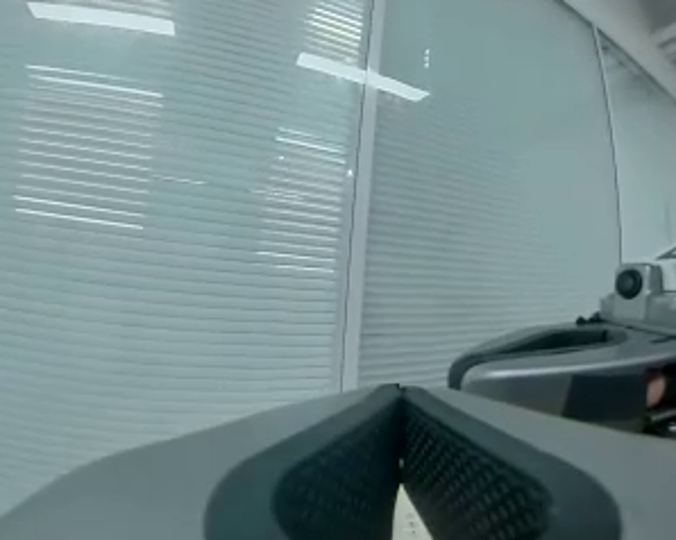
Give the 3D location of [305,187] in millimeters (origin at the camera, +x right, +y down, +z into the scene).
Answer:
(-75, -179, 736)

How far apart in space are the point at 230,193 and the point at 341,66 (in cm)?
41.4

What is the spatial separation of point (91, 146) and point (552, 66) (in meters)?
1.47

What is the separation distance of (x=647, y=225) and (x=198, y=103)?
1.83 meters

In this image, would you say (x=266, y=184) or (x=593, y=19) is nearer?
(x=266, y=184)

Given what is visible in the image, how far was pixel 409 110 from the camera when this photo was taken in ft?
2.67

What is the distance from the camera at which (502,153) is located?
0.91 m

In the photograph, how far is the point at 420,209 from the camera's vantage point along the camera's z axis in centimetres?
82.3

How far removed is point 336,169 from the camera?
755 mm

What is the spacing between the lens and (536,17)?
0.99 m

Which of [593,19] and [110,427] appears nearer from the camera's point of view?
[110,427]

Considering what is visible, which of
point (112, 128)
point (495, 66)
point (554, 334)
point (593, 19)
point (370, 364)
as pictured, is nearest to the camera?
point (554, 334)

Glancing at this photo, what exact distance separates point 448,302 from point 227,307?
521 mm

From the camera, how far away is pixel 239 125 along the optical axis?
690 millimetres

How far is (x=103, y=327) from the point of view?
62.0 cm

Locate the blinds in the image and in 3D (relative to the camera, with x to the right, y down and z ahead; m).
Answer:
(123,207), at (-0.422, -0.110, 0.626)

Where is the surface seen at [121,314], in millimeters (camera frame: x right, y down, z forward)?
(-417, 93, 630)

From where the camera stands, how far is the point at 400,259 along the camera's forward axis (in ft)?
2.64
